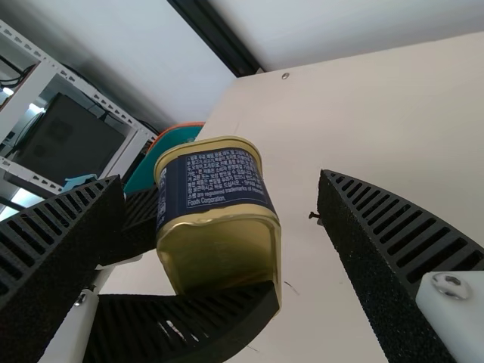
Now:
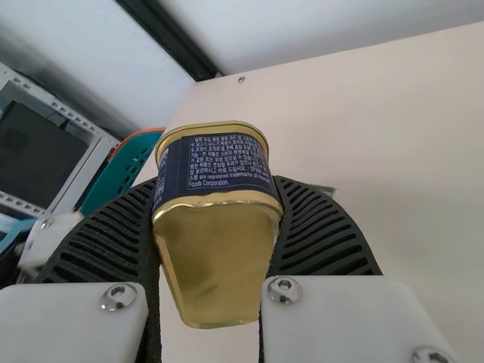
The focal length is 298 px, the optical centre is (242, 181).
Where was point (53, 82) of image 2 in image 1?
[95, 75]
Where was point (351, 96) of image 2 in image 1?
[409, 97]
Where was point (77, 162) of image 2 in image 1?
[114, 154]
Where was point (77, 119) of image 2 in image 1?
[116, 112]
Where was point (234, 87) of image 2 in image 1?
[276, 84]
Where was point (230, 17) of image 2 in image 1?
[277, 12]
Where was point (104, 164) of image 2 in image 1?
[140, 157]
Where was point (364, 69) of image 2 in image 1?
[425, 67]
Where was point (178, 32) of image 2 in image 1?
[222, 26]
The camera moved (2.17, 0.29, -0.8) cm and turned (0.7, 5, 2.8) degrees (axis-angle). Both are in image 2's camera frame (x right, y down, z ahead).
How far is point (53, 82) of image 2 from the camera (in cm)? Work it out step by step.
Same point in image 1: (95, 75)
Lens distortion: small
Corrected for the turn = (95, 75) rotated by (-0.7, -5, -2.8) degrees = (57, 82)
Disparity in x = 57 − 53 = 4 px, too small to triangulate
Estimated depth ≈ 118.5 cm
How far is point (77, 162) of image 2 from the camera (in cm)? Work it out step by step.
Same point in image 1: (114, 154)
Lens distortion: small
Corrected for the turn = (114, 154) rotated by (-0.7, -5, -2.8) degrees = (81, 164)
Disparity in x = 81 − 77 = 4 px, too small to triangulate
Estimated depth ≈ 114.4 cm
